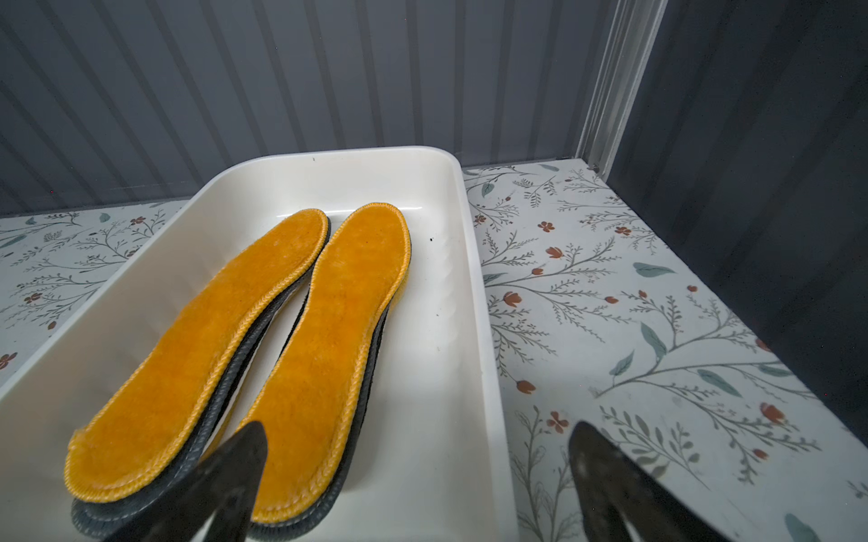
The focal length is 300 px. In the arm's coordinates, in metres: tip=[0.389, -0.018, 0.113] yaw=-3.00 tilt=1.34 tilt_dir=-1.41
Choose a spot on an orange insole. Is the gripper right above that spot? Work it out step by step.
Orange insole: pixel (134, 437)
Spot straight below the gripper: (432, 526)
Error right in the picture ≈ -0.160 m
Error up in the picture ≈ 0.028 m
Picture right, in the arm's axes = (cos(yaw), sin(yaw)) = (cos(-3.00), sin(-3.00)) = (-0.990, -0.141)
Picture up, in the arm's axes = (-sin(yaw), cos(yaw)) = (0.141, -0.990)
Move = error right × picture right + error up × picture up = -0.160 × (-0.990, -0.141) + 0.028 × (0.141, -0.990) = (0.162, -0.005) m
New position = tip + move = (0.389, -0.018) + (0.162, -0.005) = (0.551, -0.023) m
Length of the move = √(0.162² + (-0.005)²) = 0.162 m
Lined up (within 0.02 m)? 0.162 ≥ 0.02, so no
